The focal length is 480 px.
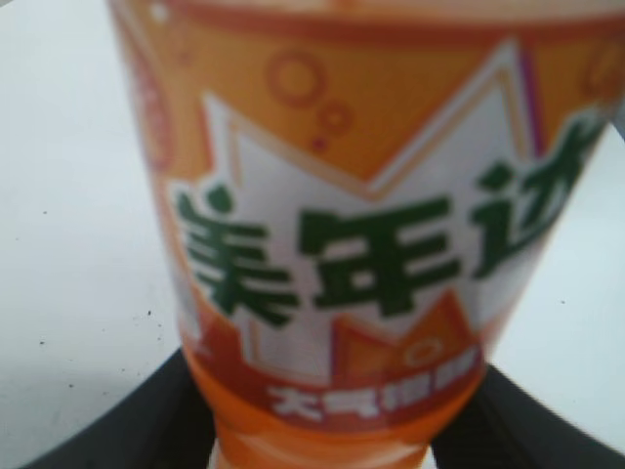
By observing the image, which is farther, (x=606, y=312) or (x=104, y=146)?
(x=104, y=146)

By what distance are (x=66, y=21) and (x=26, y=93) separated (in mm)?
131

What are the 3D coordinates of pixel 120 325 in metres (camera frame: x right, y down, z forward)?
(-0.081, 0.045, 0.203)

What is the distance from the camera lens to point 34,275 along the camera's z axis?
0.726 ft

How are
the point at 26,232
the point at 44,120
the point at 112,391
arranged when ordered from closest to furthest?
the point at 112,391
the point at 26,232
the point at 44,120

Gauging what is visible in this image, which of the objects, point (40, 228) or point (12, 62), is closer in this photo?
point (40, 228)

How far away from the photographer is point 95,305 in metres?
0.211

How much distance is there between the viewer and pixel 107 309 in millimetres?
209

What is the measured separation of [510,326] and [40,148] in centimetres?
28.0

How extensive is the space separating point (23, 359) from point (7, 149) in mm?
158

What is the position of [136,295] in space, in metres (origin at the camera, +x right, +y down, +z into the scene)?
(-0.079, 0.034, 0.216)

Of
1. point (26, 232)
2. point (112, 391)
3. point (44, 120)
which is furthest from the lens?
point (44, 120)

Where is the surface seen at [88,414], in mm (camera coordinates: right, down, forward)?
(-81, 71, 175)

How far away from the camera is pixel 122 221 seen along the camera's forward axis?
0.252 m

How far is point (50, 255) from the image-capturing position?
0.230 metres

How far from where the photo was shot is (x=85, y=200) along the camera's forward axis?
10.33 inches

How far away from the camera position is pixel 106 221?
251mm

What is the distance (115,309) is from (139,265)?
0.086 ft

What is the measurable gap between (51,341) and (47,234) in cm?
6.7

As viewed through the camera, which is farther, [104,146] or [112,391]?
[104,146]

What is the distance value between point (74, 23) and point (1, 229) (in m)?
0.268

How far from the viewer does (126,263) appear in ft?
0.754

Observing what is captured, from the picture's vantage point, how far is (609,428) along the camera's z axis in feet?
0.580
